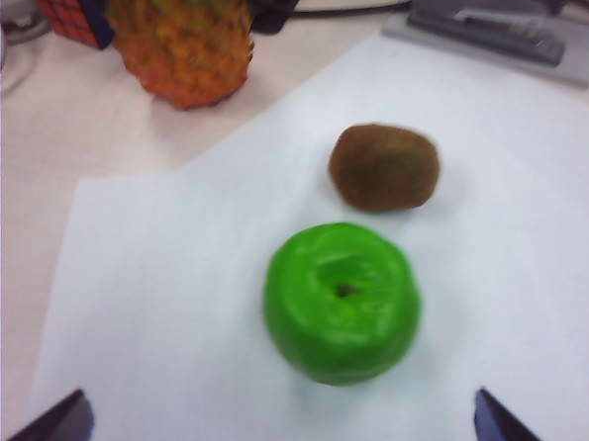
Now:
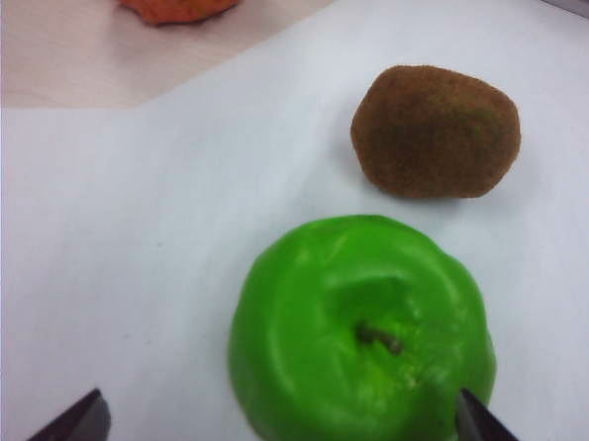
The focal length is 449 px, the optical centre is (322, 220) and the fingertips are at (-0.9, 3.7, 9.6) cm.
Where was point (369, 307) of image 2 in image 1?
[342, 274]
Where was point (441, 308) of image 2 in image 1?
[383, 270]
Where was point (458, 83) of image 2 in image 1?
[392, 135]
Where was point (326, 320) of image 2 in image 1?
[317, 283]
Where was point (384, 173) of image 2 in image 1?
[353, 196]
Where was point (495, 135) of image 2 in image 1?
[419, 166]
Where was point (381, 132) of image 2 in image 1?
[347, 170]
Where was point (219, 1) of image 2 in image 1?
[228, 88]
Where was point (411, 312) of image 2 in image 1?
[365, 274]
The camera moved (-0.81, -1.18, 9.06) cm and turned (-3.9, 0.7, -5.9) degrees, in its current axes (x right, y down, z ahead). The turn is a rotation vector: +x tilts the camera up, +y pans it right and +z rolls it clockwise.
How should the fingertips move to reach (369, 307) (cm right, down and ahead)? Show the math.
In image 1: (342, 274)
Lens distortion: small
Corrected for the turn = (342, 274) rotated by (3.9, -0.7, 5.9) degrees = (332, 245)
Disparity in y = 245 - 307 = -62 px
Pixels from centre = 245 - 220 = 25 px
Depth = (focal length · move down - pixels from centre · move ahead) / disparity = (449 · (-1.18) - 25 · 9.06) / (-62) = (-529.82 - 226.5) / (-62) = -756.32 / (-62) = 12.2 cm
Right of the camera = (x - centre x) · depth / focal length = (369 - 322) · 12.2 / 449 = 1.3 cm
Down from the camera = (y - centre y) · depth / focal length = (307 - 220) · 12.2 / 449 = 2.4 cm
From the fingertips = (right, down, depth) - fingertips = (1.3, 2.4, 12.2) - (-0.9, 3.7, 9.6) = (2.2, -1.3, 2.6) cm
If I closed now, would that point be between the fingertips? no
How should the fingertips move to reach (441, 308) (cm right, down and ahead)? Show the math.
In image 1: (383, 270)
Lens distortion: small
Corrected for the turn = (383, 270) rotated by (3.9, -0.7, 5.9) degrees = (373, 245)
Disparity in x = 373 - 441 = -68 px
Pixels from centre = 373 - 322 = 51 px
Depth = (focal length · move right - pixels from centre · move ahead) / disparity = (449 · (-0.81) - 51 · 9.06) / (-68) = (-363.69 - 462.06) / (-68) = -825.75 / (-68) = 12.1 cm
Right of the camera = (x - centre x) · depth / focal length = (441 - 322) · 12.1 / 449 = 3.2 cm
Down from the camera = (y - centre y) · depth / focal length = (308 - 220) · 12.1 / 449 = 2.4 cm
From the fingertips = (right, down, depth) - fingertips = (3.2, 2.4, 12.1) - (-0.9, 3.7, 9.6) = (4.1, -1.3, 2.5) cm
If I closed now, would that point be between the fingertips? no
